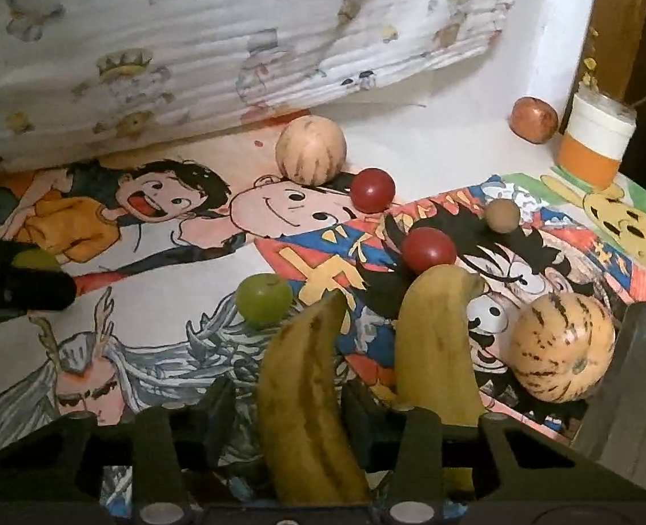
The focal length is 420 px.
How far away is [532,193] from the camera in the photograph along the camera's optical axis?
38.5 centimetres

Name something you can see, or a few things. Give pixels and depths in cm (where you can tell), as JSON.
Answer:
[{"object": "small brown fruit", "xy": [502, 216], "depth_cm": 29.8}, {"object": "apple", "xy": [534, 119], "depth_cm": 49.3}, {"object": "grape", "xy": [35, 259]}, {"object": "orange-white jar", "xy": [596, 139], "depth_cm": 40.6}, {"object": "yellow banana", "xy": [312, 408], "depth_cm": 11.8}, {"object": "quilt", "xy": [111, 19], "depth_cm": 21.4}]

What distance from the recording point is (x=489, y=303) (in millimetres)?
243

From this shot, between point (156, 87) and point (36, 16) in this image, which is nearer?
point (36, 16)

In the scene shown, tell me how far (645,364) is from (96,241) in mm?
356

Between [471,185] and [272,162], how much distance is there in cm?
17.9

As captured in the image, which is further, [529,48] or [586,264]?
[529,48]

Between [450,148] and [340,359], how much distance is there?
1.050 feet

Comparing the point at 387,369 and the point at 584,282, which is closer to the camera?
the point at 387,369

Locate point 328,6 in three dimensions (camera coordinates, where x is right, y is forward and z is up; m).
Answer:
(0.008, 0.296, 0.203)

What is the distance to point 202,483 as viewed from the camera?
135mm

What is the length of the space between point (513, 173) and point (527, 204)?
79 millimetres

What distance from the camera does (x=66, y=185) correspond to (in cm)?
26.7

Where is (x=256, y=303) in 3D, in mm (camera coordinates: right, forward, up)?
(-30, 192, -18)

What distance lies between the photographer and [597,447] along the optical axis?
159 mm

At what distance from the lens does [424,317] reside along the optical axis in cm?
18.4

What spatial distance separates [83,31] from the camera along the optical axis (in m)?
0.21

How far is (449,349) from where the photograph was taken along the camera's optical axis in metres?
0.17
